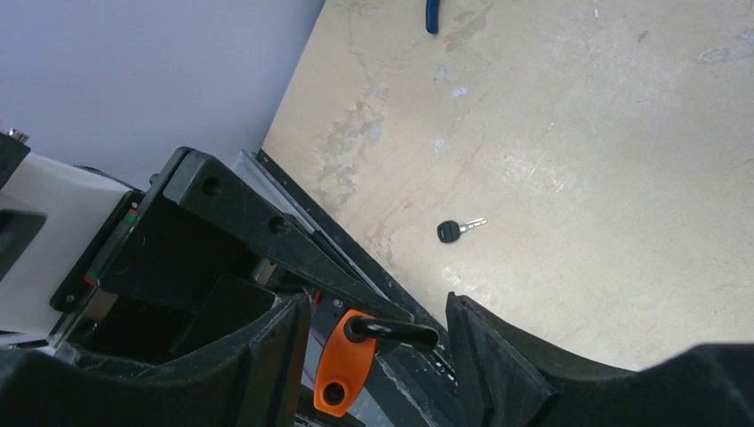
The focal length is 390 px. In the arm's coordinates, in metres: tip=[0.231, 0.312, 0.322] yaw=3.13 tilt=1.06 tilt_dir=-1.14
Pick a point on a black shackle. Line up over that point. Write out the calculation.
Black shackle: at (396, 334)
Going straight down, the gripper lands at: (567, 267)
Error right in the image ~ 0.003 m
Error up in the image ~ -0.019 m
Image right, in the arm's axes = (cos(yaw), sin(yaw)) = (cos(3.13), sin(3.13)) = (-1.000, 0.012)
Image up, in the arm's axes = (-sin(yaw), cos(yaw)) = (-0.012, -1.000)
Move = error right * image right + error up * image up = 0.003 * (-1.000, 0.012) + (-0.019) * (-0.012, -1.000) = (-0.003, 0.019) m
New position = tip + move = (0.231, 0.312) + (-0.003, 0.019) = (0.228, 0.331) m
Distance to move = sqrt((-0.003)**2 + 0.019**2) = 0.019 m
Lined up before the move (within 0.02 m)? 0.019 < 0.02, so yes
